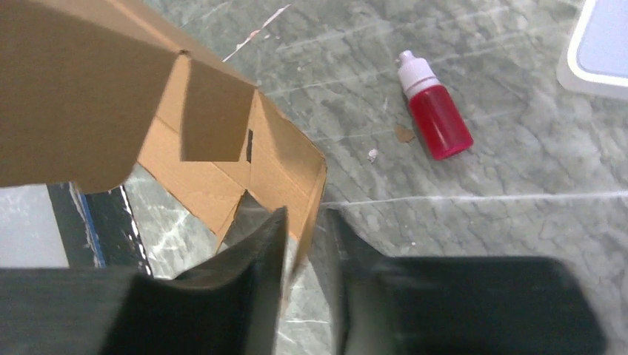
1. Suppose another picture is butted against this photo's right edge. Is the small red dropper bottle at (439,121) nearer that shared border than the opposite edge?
yes
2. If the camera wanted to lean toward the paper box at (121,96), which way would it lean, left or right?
left
